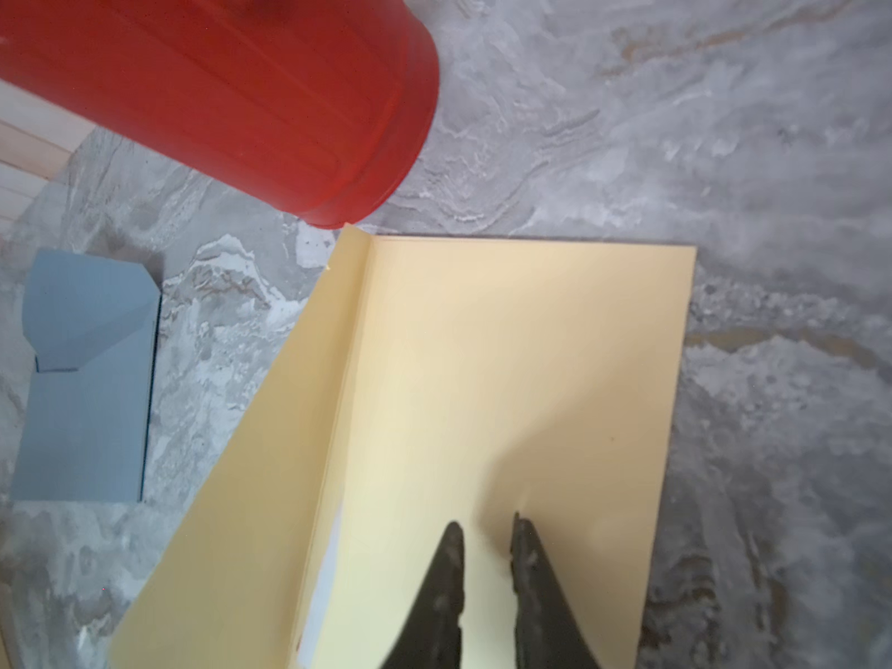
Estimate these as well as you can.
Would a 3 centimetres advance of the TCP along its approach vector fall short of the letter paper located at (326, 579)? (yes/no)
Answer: No
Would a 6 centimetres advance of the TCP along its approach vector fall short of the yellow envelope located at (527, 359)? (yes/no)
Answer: No
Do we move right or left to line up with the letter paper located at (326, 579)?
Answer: Left
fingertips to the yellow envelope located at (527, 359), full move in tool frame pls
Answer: Right 0.9 centimetres, up 3.2 centimetres, forward 3.2 centimetres
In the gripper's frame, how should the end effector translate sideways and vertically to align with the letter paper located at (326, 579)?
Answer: Left 5.8 centimetres, down 4.2 centimetres
